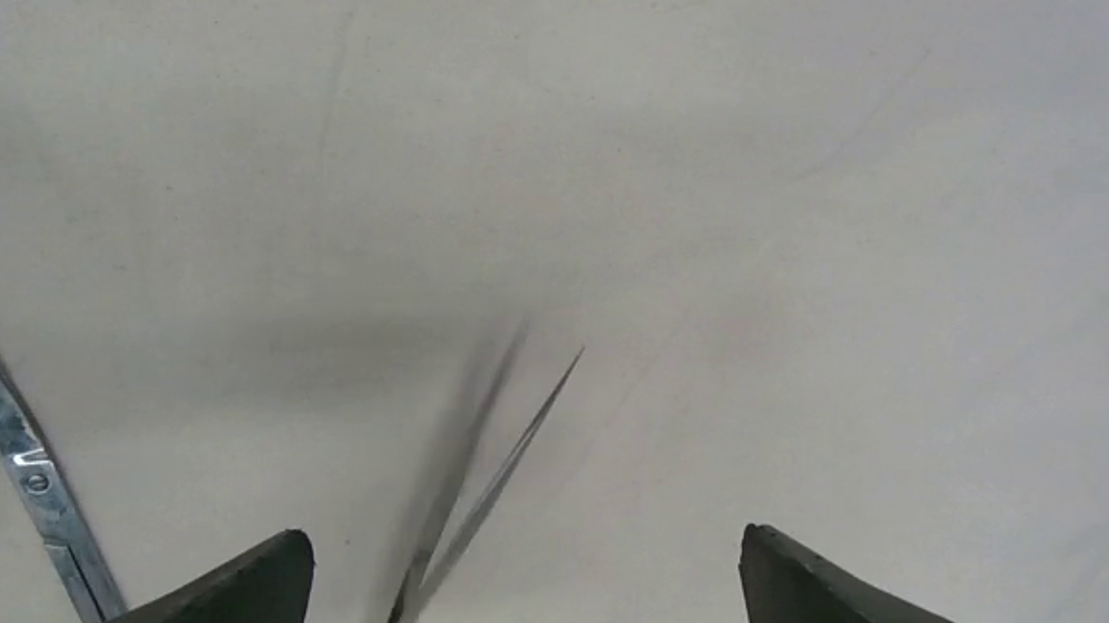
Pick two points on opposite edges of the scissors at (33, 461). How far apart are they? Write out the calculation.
Real size ≈ 1.2 cm
Opposite edges: (8, 474), (51, 453)
Size in pixels = √((51 - 8)² + (474 - 453)²) = 48 px
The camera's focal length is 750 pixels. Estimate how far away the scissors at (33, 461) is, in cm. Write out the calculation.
Distance = focal length · real size / size in pixels = 750 · 1.2 / 48 = 18.8 cm
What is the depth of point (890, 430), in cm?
26.9
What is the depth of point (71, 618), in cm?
20.8
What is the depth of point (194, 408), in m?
0.20
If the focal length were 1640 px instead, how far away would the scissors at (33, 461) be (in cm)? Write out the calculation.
Distance = focal length · real size / size in pixels = 1640 · 1.2 / 48 = 41.0 cm
